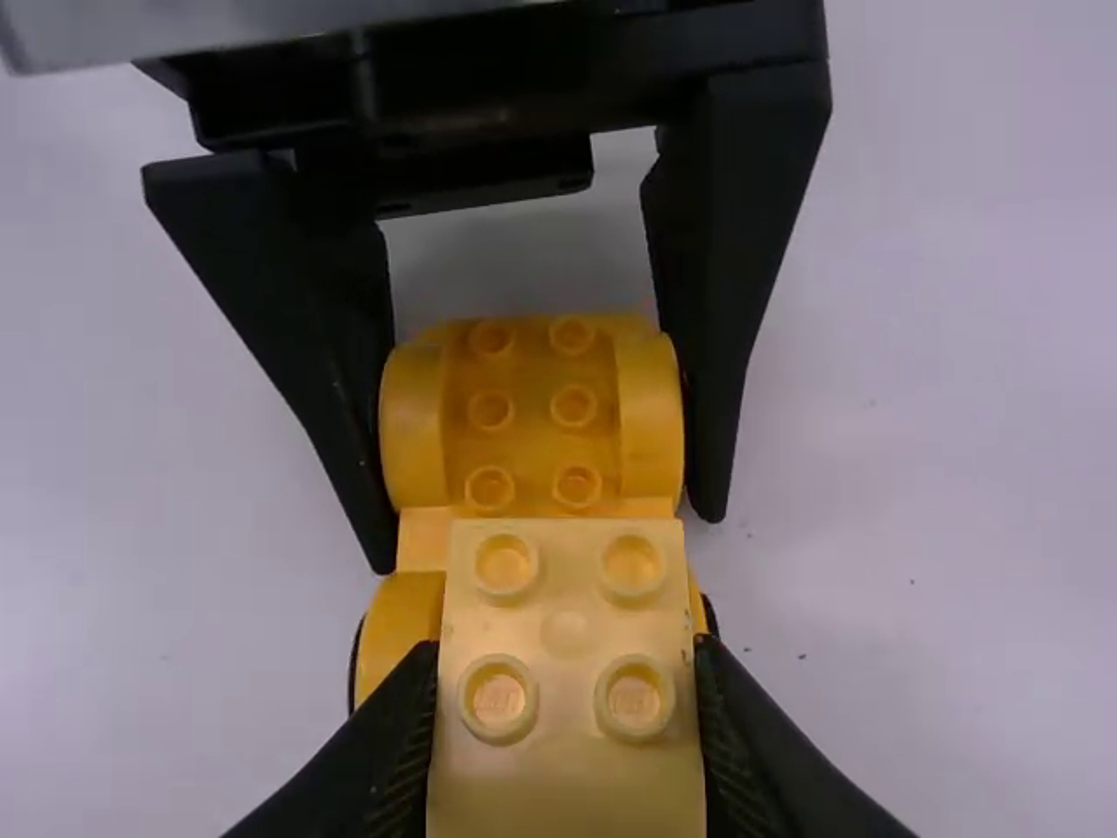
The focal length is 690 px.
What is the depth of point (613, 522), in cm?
9.2
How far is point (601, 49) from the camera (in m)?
0.094
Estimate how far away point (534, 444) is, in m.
0.127
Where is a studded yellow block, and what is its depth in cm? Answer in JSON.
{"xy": [568, 720], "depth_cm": 8.1}
